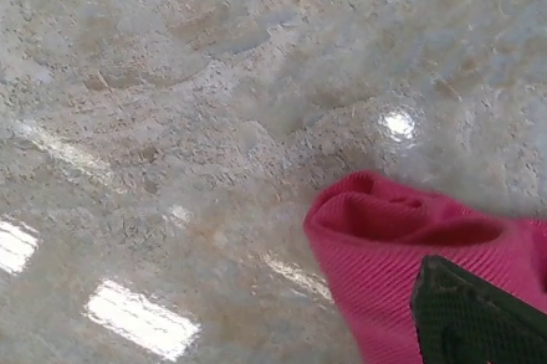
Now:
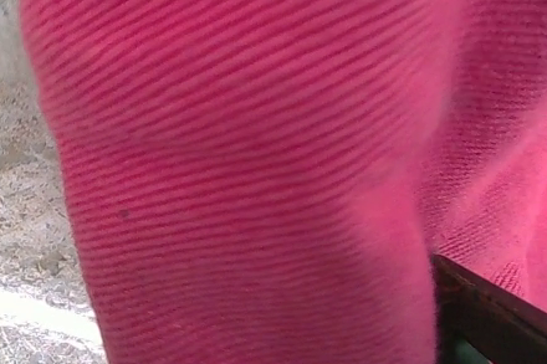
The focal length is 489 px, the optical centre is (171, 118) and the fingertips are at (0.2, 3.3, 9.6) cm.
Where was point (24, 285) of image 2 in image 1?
[131, 166]
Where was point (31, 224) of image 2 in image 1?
[138, 125]
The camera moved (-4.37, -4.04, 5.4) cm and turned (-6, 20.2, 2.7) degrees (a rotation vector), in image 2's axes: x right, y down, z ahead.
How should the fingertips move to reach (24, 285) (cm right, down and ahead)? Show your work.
Same point in image 1: (131, 166)
Lens distortion: small
With the camera's turn undone = (131, 166) rotated by (6, -20.2, -2.7) degrees = (-54, 123)
Parallax in y = 123 - 285 = -162 px
Pixels from centre = 123 - 118 = 5 px
Depth = (focal length * move down - pixels from centre * move ahead) / parallax = (489 * (-4.04) - 5 * 5.4) / (-162) = (-1975.56 - 27) / (-162) = -2002.56 / (-162) = 12.4 cm
Right of the camera = (x - centre x) * depth / focal length = (24 - 171) * 12.4 / 489 = -3.7 cm
Down from the camera = (y - centre y) * depth / focal length = (285 - 118) * 12.4 / 489 = 4.2 cm
Offset = (right, down, depth) - fingertips = (-3.7, 4.2, 12.4) - (0.2, 3.3, 9.6) = (-3.9, 0.9, 2.8) cm
Would the fingertips close on that exact spot? no
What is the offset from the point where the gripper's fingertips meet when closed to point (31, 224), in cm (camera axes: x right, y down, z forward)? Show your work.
Same point in image 1: (138, 125)
Lens distortion: small
With the camera's turn undone = (138, 125) rotated by (6, -20.2, -2.7) degrees = (-49, 77)
Parallax in y = 77 - 224 = -147 px
Pixels from centre = 77 - 118 = -41 px
Depth = (focal length * move down - pixels from centre * move ahead) / parallax = (489 * (-4.04) - (-41) * 5.4) / (-147) = (-1975.56 - (-221.4)) / (-147) = -1754.16 / (-147) = 11.9 cm
Right of the camera = (x - centre x) * depth / focal length = (31 - 171) * 11.9 / 489 = -3.4 cm
Down from the camera = (y - centre y) * depth / focal length = (224 - 118) * 11.9 / 489 = 2.6 cm
Offset = (right, down, depth) - fingertips = (-3.4, 2.6, 11.9) - (0.2, 3.3, 9.6) = (-3.6, -0.7, 2.3) cm
Would the fingertips close on that exact spot? no
